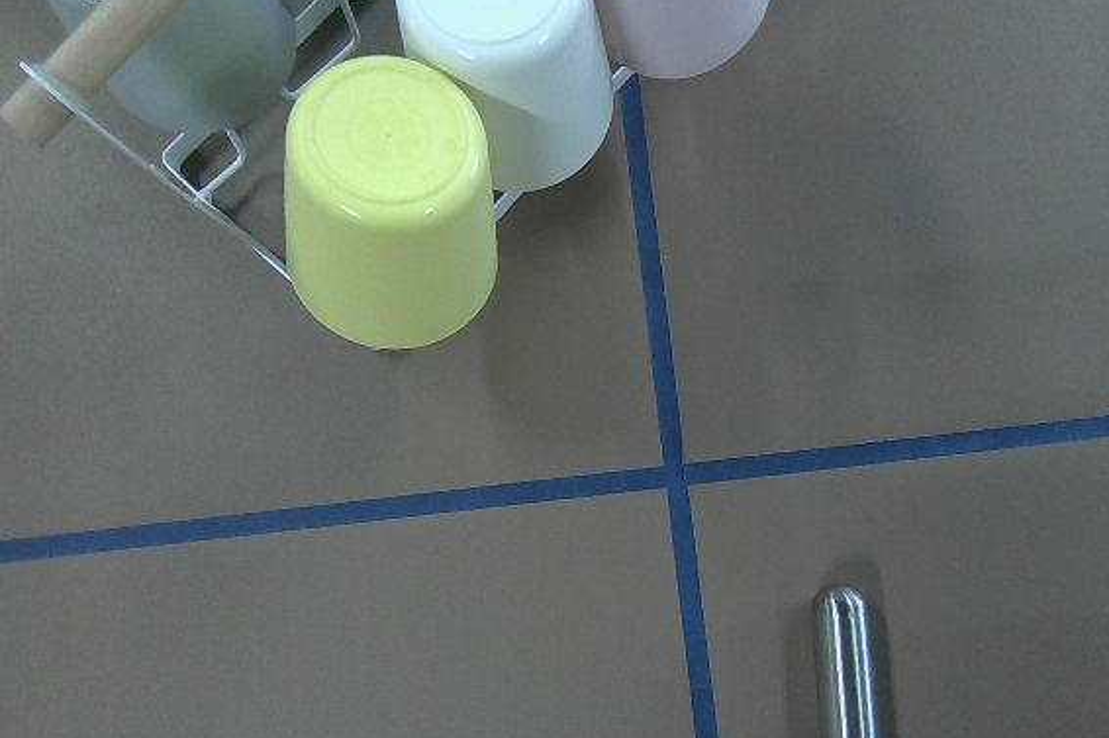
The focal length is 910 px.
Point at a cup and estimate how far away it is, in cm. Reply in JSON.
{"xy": [388, 186], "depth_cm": 26.0}
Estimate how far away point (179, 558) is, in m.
0.405
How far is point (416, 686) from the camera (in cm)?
40.1
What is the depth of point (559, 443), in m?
0.411
